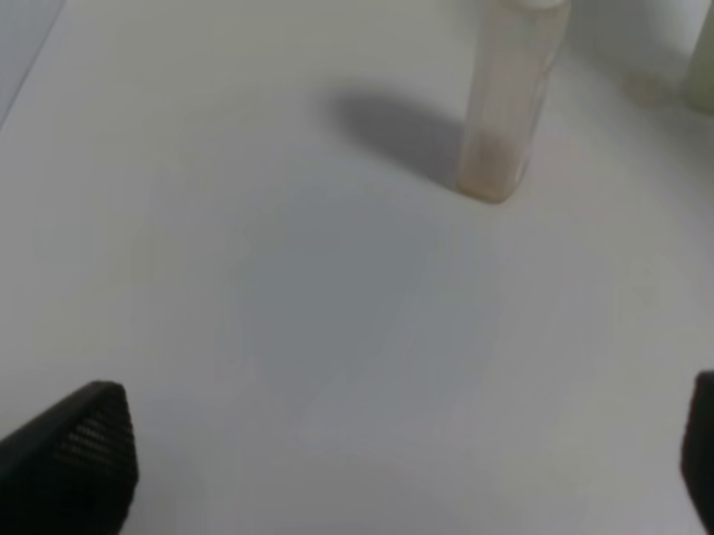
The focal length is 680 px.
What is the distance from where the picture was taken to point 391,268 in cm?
39.9

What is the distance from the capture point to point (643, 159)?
0.457 m

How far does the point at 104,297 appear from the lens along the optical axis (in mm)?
388

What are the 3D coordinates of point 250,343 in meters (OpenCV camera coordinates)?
(-0.057, 0.043, 0.366)

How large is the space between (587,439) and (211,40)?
1.372ft

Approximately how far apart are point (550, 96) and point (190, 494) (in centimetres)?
36.9

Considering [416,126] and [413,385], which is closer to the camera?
[413,385]

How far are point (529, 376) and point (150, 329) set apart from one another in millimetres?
205

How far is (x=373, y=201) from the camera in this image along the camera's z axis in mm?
435

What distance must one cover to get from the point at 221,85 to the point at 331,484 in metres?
0.325

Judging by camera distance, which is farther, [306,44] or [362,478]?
[306,44]

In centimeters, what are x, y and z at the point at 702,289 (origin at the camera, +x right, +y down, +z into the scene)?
(19.5, 1.4, 38.7)

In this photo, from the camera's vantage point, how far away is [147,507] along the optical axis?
310 mm

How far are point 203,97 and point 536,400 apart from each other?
32.5 cm

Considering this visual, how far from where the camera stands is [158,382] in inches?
13.85

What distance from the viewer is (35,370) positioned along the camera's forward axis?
357 mm

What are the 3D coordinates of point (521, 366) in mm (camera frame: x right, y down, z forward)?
(87, 54, 356)

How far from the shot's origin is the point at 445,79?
518 mm

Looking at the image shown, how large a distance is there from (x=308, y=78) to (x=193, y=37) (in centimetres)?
11.2

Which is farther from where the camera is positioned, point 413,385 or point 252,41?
point 252,41

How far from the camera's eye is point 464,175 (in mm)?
432
